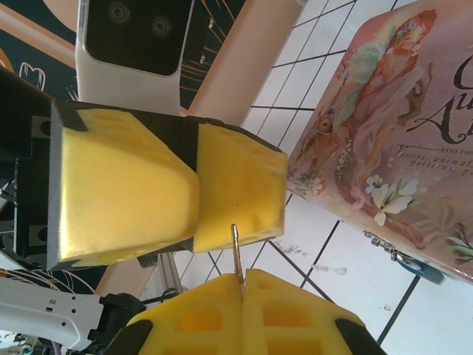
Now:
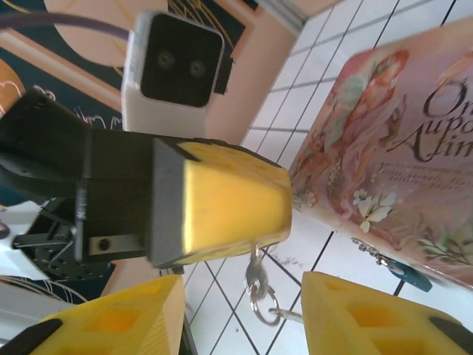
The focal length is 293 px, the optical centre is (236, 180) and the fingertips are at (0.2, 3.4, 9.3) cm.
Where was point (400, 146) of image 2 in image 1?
[425, 124]
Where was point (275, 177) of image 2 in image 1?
[268, 162]
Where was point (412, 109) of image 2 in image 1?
[440, 81]
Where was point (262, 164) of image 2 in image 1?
[259, 147]
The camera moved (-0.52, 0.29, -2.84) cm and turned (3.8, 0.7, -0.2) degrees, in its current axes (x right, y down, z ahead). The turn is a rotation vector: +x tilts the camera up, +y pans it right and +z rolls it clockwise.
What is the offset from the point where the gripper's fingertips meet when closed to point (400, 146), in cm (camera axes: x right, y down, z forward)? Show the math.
In image 1: (425, 124)
Lens distortion: small
With the camera's turn undone = (425, 124) rotated by (-3.8, -0.7, 0.2) degrees = (418, 145)
Parallax in x = 418 − 400 = 18 px
Pixels from centre = 418 − 236 = 182 px
Depth = (focal length × move right − pixels from centre × move ahead) / parallax = (293 × (-0.52) − 182 × (-2.84)) / 18 = (-152.36 − (-516.88)) / 18 = 364.52 / 18 = 20.3 cm
Right of the camera = (x − centre x) × depth / focal length = (400 − 236) × 20.3 / 293 = 11.4 cm
Down from the camera = (y − centre y) × depth / focal length = (146 − 180) × 20.3 / 293 = -2.4 cm
From the fingertips = (right, down, depth) − fingertips = (11.4, -2.4, 20.3) − (0.2, 3.4, 9.3) = (11.2, -5.8, 11.0) cm
Would the fingertips close on that exact spot? no
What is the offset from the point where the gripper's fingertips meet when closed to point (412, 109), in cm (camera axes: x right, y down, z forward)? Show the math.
In image 1: (440, 81)
Lens distortion: small
With the camera's turn undone = (440, 81) rotated by (-3.8, -0.7, 0.2) degrees = (431, 104)
Parallax in x = 431 − 412 = 19 px
Pixels from centre = 431 − 236 = 195 px
Depth = (focal length × move right − pixels from centre × move ahead) / parallax = (293 × (-0.52) − 195 × (-2.84)) / 19 = (-152.36 − (-553.8)) / 19 = 401.44 / 19 = 21.1 cm
Right of the camera ≈ 12.8 cm
Down from the camera ≈ -5.2 cm
From the fingertips = (right, down, depth) − fingertips = (12.8, -5.2, 21.1) − (0.2, 3.4, 9.3) = (12.6, -8.6, 11.8) cm
Would the fingertips close on that exact spot? no
